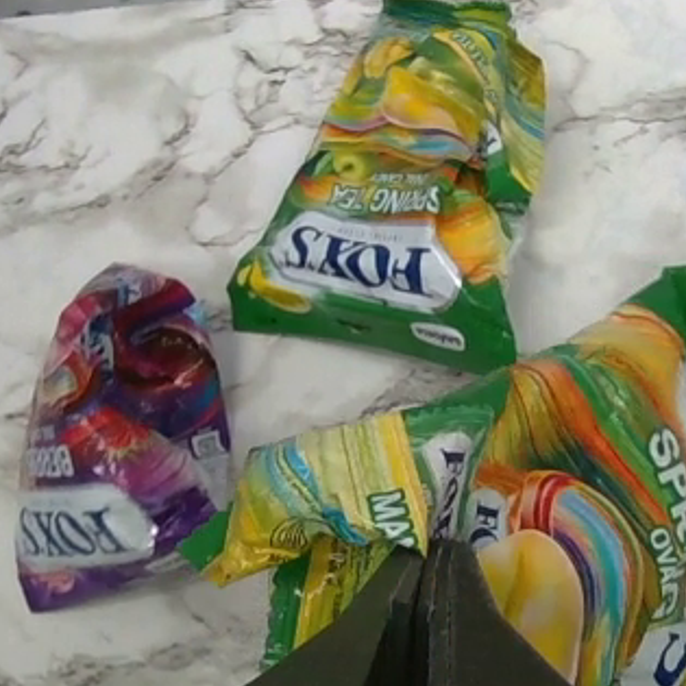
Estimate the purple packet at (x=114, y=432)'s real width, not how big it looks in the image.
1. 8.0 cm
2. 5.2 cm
1
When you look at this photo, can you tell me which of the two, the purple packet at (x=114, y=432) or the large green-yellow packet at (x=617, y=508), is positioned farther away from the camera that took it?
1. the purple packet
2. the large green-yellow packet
1
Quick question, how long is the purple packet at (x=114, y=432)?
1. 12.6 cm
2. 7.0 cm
1
